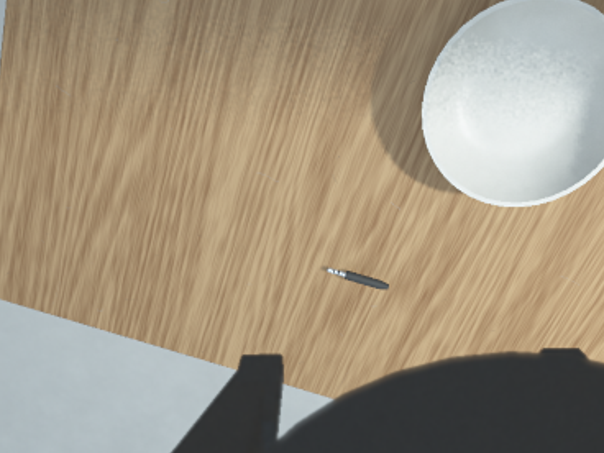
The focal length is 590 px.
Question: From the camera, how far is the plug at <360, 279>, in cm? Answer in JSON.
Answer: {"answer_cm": 42.4}

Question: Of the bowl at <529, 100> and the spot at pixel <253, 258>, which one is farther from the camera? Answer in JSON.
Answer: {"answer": "spot at pixel <253, 258>"}

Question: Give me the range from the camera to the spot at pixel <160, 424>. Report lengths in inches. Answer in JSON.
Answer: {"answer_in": 59.9}

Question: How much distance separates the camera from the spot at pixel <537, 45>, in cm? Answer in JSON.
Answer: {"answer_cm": 35.5}

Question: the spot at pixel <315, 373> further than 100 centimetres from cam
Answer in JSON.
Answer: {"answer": false}

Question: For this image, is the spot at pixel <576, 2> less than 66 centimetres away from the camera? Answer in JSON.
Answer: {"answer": true}

